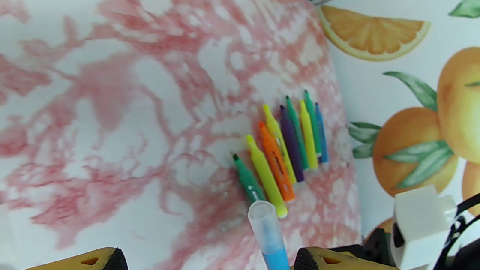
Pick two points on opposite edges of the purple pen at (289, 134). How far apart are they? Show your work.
Real size ≈ 11.6 cm
Endpoints: (281, 105), (302, 180)
Apparent size = √((302 − 281)² + (180 − 105)²) = 78 px
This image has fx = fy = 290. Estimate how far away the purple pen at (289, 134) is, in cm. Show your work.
Depth = focal length × real size ÷ apparent size = 290 × 11.6 ÷ 78 = 43.1 cm
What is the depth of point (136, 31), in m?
0.253
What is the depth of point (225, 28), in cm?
36.3
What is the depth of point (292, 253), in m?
0.381
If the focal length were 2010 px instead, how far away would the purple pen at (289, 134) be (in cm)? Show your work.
Depth = focal length × real size ÷ apparent size = 2010 × 11.6 ÷ 78 = 298.9 cm
